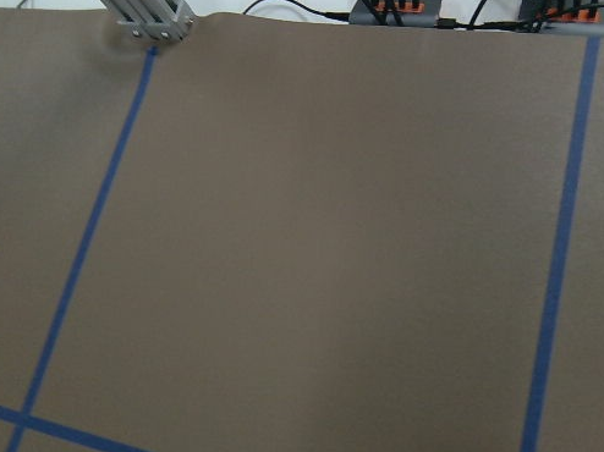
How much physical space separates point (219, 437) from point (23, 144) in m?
0.35

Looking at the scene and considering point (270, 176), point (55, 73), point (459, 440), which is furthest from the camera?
point (55, 73)

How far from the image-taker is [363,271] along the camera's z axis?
1.447 ft

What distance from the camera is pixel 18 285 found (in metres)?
0.53

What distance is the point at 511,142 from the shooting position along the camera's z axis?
438 millimetres

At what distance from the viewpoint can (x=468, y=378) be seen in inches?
15.62

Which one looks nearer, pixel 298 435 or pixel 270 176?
pixel 298 435

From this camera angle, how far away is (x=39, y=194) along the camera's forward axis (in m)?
0.55

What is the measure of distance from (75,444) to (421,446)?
27.6cm

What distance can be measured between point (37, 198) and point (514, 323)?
0.44 metres

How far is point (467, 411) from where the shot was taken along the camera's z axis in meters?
0.39

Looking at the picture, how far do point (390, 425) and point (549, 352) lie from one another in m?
0.12

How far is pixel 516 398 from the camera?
1.260ft

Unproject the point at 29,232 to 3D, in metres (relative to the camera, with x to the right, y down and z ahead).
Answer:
(-0.253, 0.006, 0.543)

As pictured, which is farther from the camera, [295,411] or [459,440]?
[295,411]

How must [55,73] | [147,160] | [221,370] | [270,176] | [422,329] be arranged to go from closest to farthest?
[422,329] < [221,370] < [270,176] < [147,160] < [55,73]

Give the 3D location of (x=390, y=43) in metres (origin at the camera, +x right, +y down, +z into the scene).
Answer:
(0.079, -0.162, 0.494)

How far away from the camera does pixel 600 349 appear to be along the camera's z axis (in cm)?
37.7

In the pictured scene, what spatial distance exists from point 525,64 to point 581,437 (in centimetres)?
28.8

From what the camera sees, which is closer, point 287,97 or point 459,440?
point 459,440

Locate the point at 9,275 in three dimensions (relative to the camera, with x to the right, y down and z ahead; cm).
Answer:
(-26.8, 4.5, 53.5)

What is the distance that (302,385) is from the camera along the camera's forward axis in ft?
1.41

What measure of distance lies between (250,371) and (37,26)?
44.8cm
